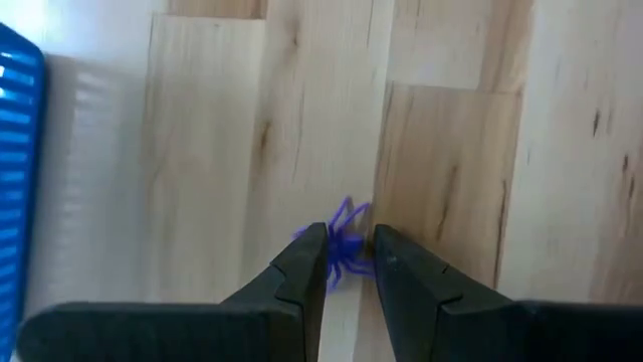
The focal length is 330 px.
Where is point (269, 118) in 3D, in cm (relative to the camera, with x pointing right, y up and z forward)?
(-1.9, 2.3, 11.2)

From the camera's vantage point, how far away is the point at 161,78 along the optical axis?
0.383 ft

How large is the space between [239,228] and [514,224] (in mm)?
91

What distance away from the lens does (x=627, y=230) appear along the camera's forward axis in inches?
3.90

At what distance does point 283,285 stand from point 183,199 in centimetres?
6.9

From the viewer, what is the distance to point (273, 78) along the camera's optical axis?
112 millimetres

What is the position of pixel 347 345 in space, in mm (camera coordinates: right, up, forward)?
(8, -55, 111)

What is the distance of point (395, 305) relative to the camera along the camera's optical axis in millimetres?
80

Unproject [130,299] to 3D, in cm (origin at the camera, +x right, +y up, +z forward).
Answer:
(-7.2, -4.3, 12.1)

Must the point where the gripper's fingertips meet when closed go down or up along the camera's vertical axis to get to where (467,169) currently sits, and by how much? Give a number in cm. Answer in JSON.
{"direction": "up", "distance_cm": 2.4}

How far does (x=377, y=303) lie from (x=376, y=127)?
0.06 metres

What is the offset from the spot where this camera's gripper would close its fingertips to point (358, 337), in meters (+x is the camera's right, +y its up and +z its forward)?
(0.002, -0.033, 0.001)

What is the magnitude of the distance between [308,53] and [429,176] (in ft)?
0.19

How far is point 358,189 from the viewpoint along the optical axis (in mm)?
109

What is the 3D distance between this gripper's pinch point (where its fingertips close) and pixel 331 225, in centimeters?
0.9

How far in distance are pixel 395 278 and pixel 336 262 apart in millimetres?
34

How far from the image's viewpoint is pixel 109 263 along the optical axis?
0.398 feet

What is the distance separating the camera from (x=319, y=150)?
0.11 m

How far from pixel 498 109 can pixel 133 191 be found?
5.11 inches

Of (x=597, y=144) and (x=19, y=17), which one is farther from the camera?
(x=19, y=17)

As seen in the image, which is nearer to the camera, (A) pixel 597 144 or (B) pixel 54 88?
(A) pixel 597 144

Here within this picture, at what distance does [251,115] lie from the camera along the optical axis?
0.370 feet

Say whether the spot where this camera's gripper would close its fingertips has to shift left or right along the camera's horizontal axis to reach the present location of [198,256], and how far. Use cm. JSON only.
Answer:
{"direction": "left", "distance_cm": 5.5}

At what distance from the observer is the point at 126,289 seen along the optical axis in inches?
4.75
